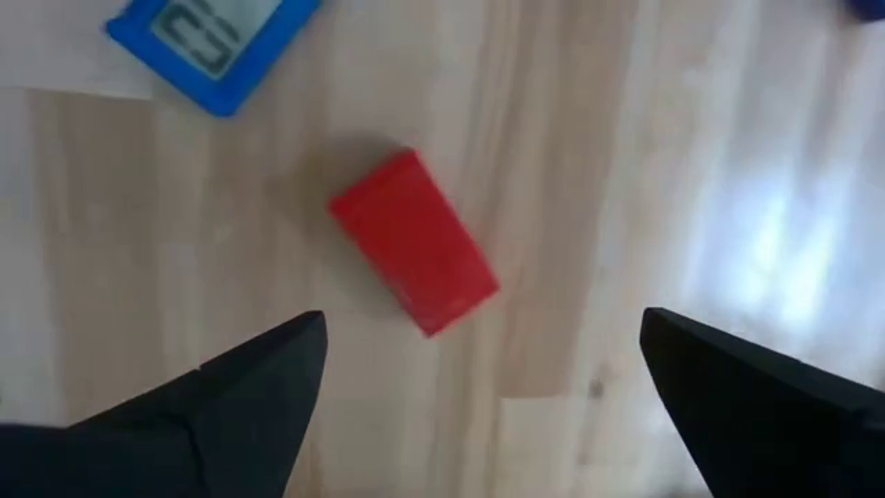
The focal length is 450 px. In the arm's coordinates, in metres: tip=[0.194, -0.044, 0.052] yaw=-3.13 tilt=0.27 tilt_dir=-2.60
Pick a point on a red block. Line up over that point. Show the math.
Red block: at (414, 242)
Where the gripper would land: (447, 269)
Gap right in the image ≈ -0.012 m
Gap up in the image ≈ 0.010 m
Image right, in the arm's axes = (cos(yaw), sin(yaw)) = (cos(-3.13), sin(-3.13)) = (-1.000, -0.012)
Image up, in the arm's axes = (-sin(yaw), cos(yaw)) = (0.012, -1.000)
Move = gap right × image right + gap up × image up = -0.012 × (-1.000, -0.012) + 0.010 × (0.012, -1.000) = (0.012, -0.010) m
Goal = tip + move = (0.194, -0.044) + (0.012, -0.010) = (0.206, -0.054) m
Distance to move = √(0.012² + (-0.010)²) = 0.016 m
Lined up before moving (within 0.02 m)? 0.016 < 0.02, so yes
